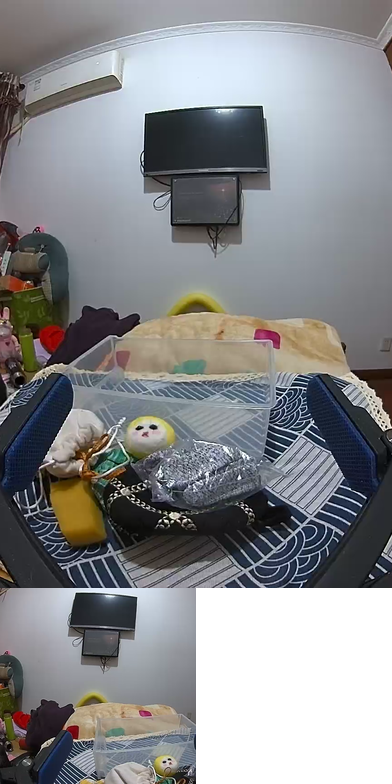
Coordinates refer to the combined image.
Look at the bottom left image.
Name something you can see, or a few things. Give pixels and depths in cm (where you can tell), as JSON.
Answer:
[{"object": "white drawstring pouch", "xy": [131, 781], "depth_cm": 17.5}, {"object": "clear bin", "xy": [147, 745]}]

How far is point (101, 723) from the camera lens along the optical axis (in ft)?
1.329

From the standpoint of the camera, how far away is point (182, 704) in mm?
1703

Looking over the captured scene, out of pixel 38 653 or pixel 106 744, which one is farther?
pixel 38 653

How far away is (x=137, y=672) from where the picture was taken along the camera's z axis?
1656 millimetres

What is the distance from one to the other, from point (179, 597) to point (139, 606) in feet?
2.080

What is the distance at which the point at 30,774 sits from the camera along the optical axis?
0.064 m

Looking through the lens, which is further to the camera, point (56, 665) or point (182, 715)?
point (56, 665)

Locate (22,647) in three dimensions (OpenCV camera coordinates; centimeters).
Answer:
(-96.9, -47.1, 162.9)

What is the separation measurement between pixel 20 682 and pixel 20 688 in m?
0.070

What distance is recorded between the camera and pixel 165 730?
40.3 cm

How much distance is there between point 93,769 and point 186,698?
6.016 ft

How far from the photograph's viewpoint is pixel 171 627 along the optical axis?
157.1 cm

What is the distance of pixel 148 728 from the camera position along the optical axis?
1.327ft

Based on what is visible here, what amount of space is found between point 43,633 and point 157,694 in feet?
5.258

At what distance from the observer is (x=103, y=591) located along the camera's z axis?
1.532 meters

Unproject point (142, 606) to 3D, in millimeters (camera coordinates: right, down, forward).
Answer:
(492, -991, 1546)

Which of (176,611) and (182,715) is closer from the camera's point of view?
(182,715)
